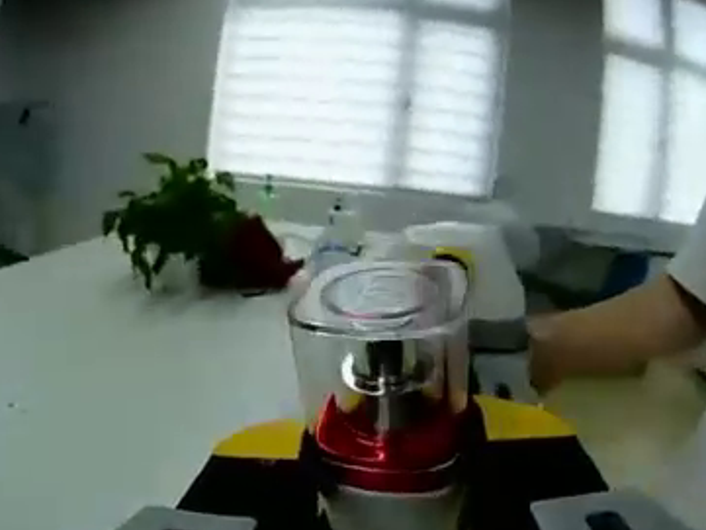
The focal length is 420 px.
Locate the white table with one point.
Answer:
(20,411)

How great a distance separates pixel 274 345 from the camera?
2.753 ft

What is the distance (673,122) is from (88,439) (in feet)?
10.997

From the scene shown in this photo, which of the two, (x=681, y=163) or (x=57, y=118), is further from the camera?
(x=57, y=118)

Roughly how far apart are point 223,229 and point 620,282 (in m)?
2.270

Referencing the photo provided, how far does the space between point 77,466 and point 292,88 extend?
2399 millimetres

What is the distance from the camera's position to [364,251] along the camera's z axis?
169.3cm

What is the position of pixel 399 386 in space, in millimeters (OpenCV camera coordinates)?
(9, 26, 84)

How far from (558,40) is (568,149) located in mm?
722

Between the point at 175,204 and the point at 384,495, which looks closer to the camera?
the point at 384,495

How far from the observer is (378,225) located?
8.374 ft

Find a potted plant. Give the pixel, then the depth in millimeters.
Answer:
(182, 221), 940 millimeters

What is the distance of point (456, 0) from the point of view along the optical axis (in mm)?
2156

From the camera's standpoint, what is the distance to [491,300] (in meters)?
0.195

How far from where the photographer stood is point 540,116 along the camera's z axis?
226.1cm

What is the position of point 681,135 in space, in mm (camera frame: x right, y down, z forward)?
(2343, -854, 2171)

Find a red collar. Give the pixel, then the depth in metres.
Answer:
(384, 446), 0.087 metres

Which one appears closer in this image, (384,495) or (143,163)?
(384,495)

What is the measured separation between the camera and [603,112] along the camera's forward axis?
2206mm

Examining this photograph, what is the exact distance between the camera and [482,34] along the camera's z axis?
7.230 feet

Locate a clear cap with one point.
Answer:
[376,333]
